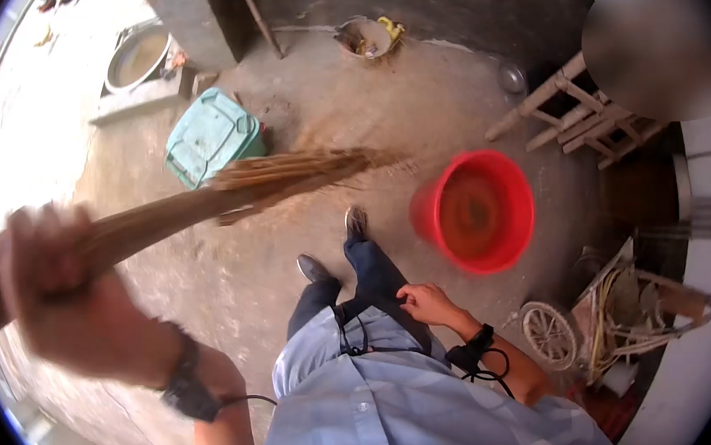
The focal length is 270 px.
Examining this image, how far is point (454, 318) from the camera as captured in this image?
0.451 m

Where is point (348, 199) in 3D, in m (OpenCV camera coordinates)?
(-0.040, -0.123, 1.421)

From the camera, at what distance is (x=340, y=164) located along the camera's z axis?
1.527 ft

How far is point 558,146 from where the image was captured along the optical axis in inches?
62.30

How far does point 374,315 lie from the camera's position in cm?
50.5

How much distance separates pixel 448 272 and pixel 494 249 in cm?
48.1

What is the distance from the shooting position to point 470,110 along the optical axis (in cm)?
150.3

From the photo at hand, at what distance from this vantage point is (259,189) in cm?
25.5

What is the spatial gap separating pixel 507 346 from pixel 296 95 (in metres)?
1.508

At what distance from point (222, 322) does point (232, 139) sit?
1.040m

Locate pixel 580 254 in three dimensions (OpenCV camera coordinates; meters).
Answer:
(1.939, 0.303, 1.683)

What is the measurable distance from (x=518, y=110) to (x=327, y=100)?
1.067 meters

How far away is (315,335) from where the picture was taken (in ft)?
1.562

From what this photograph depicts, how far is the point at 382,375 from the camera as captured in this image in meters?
0.296

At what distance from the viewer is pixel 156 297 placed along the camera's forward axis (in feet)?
4.253

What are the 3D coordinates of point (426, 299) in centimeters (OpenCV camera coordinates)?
(13.5, 14.9, 48.8)

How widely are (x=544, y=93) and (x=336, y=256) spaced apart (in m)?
1.360

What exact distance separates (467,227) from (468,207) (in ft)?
0.300
